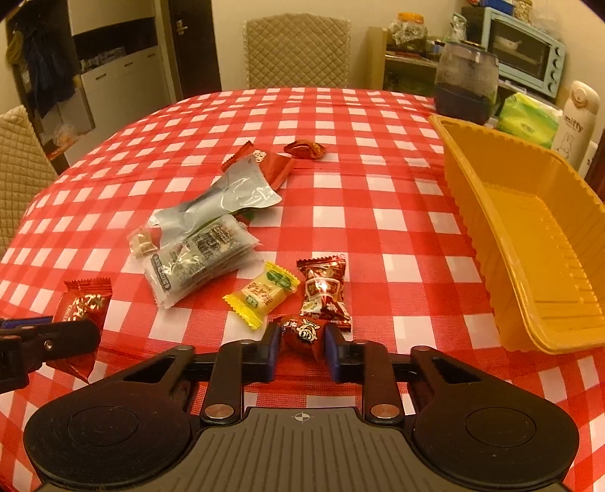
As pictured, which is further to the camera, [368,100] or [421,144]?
[368,100]

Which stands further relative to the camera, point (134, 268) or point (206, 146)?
point (206, 146)

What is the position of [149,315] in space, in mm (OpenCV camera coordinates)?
(-110, 39, 182)

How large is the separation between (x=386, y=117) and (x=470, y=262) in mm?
312

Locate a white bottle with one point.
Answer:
[577,121]

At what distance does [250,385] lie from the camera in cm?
15.0

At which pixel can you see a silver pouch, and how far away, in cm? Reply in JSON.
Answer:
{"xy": [219, 204], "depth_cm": 22.6}

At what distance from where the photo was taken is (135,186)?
0.297 meters

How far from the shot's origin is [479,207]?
0.179 meters

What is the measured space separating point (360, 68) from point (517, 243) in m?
1.240

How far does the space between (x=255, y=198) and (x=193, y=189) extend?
0.297 ft

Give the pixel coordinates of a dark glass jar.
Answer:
[465,83]

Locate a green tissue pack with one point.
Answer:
(526,119)

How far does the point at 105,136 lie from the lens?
174.9cm

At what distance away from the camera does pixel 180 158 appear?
33.3cm

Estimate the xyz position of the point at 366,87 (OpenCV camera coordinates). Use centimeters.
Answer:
(29.5, -79.3, 109.1)

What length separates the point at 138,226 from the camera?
9.78 inches

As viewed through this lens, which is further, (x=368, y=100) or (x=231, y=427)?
(x=368, y=100)

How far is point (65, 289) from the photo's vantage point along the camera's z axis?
0.647ft

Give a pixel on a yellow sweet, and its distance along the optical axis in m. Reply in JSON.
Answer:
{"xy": [265, 293], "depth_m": 0.180}

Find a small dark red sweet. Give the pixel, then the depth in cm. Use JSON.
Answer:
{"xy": [303, 335], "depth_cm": 14.0}

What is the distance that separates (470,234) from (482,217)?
0.168 feet

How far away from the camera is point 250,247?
205 mm
